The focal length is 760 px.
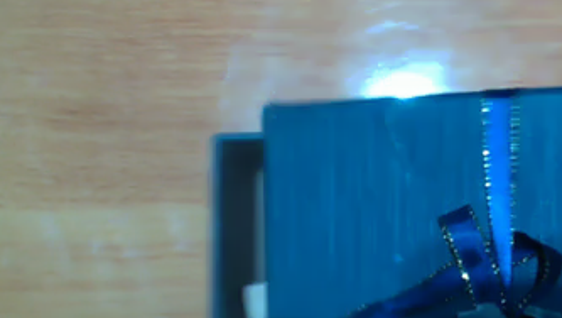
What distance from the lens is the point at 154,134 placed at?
394 mm

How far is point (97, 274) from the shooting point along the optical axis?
395 mm

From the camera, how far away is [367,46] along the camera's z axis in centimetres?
37.8

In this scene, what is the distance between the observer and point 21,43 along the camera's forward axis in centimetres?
40.7

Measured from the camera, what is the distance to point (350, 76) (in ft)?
1.242

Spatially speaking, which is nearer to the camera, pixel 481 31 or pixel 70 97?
pixel 481 31

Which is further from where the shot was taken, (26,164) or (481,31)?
(26,164)

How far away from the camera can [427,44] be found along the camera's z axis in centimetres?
37.3

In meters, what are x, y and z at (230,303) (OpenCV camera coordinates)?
(-0.024, 0.070, 0.379)

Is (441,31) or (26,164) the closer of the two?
(441,31)

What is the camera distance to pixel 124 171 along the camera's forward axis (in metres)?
0.395

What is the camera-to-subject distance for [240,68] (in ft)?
1.273

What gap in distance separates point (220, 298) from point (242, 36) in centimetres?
13.0

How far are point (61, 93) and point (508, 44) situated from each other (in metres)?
0.225

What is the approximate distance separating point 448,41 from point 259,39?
0.095 meters

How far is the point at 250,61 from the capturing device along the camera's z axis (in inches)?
15.25

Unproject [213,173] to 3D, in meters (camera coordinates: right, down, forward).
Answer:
(-0.033, 0.007, 0.387)

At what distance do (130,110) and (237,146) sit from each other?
58 mm

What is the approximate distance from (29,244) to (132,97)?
89 millimetres

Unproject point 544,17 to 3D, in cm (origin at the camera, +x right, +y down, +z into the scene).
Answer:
(12.9, -6.9, 36.4)

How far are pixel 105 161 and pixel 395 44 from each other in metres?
0.156
